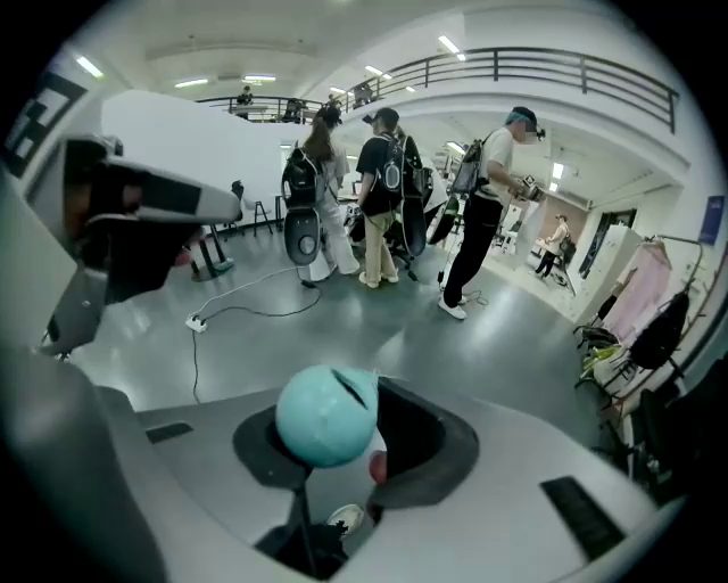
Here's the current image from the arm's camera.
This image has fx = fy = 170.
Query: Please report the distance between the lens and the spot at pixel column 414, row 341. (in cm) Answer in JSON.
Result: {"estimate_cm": 112.2}
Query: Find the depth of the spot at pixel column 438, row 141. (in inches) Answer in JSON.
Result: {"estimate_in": 107.7}
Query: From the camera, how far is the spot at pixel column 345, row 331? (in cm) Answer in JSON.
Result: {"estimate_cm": 114.7}
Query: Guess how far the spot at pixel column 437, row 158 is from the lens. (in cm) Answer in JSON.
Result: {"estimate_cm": 212.6}
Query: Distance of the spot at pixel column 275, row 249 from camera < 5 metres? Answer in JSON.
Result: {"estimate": true}
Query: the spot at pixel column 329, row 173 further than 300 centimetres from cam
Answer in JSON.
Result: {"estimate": false}
